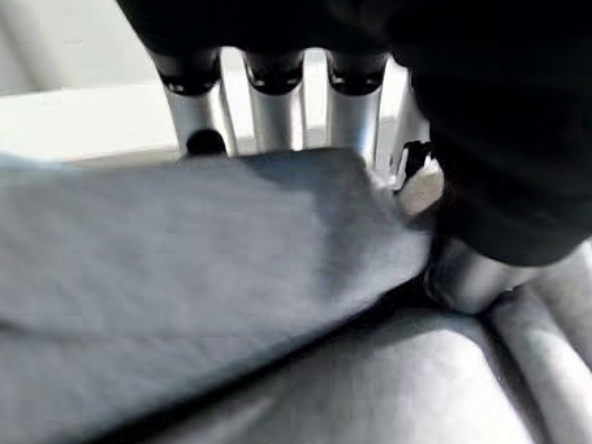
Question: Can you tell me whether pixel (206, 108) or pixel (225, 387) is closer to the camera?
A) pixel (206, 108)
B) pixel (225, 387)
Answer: B)

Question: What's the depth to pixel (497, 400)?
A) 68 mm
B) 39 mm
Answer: A)

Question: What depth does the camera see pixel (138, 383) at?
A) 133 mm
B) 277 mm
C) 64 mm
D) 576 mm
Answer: C)

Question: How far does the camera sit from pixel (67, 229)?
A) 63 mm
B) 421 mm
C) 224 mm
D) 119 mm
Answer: A)

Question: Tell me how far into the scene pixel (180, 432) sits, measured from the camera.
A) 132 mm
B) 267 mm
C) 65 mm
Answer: C)

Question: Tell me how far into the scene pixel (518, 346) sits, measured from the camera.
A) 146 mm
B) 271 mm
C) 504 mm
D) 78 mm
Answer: D)

